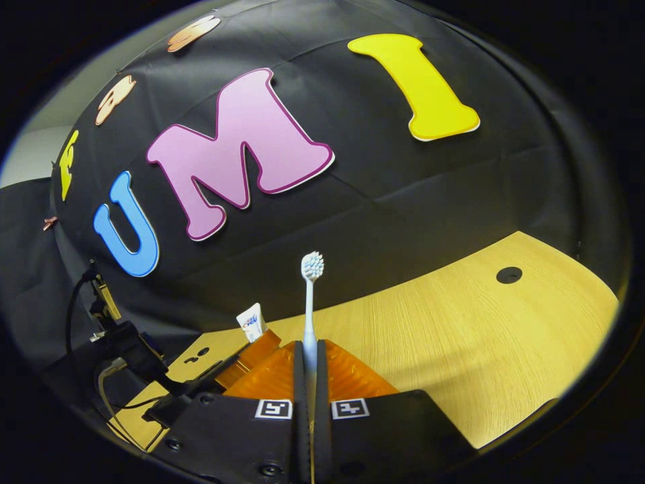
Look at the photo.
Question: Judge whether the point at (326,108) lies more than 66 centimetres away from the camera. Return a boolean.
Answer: False

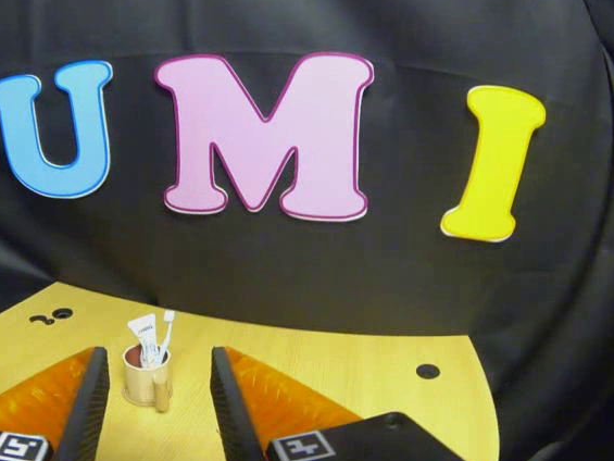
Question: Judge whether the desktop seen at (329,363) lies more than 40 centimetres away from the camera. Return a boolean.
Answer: True

